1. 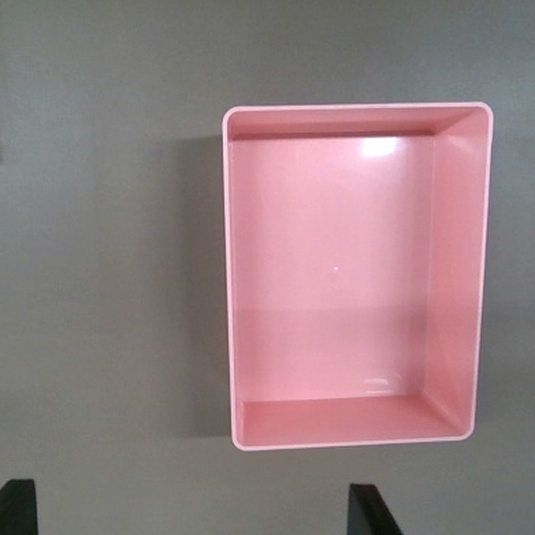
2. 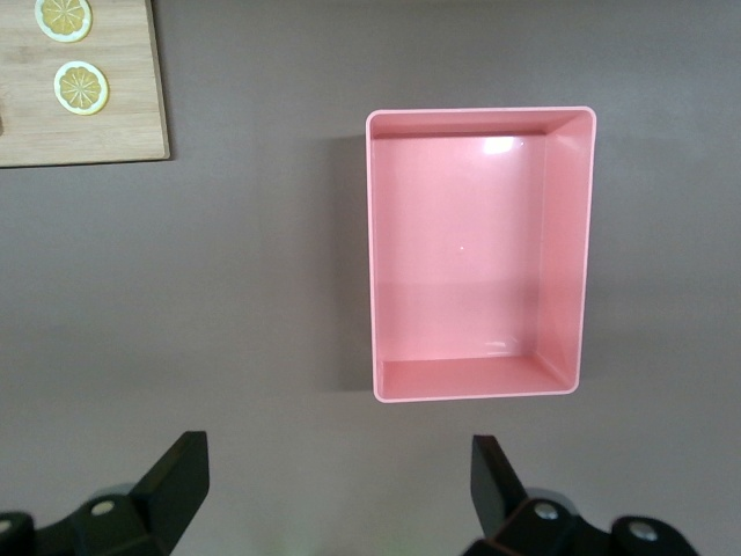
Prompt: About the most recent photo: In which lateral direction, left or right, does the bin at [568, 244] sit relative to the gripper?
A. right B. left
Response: A.

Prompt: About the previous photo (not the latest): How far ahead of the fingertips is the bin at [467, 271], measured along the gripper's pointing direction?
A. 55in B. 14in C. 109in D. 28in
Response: B.

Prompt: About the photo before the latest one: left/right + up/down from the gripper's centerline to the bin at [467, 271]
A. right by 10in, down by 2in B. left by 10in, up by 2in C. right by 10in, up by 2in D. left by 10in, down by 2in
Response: C.

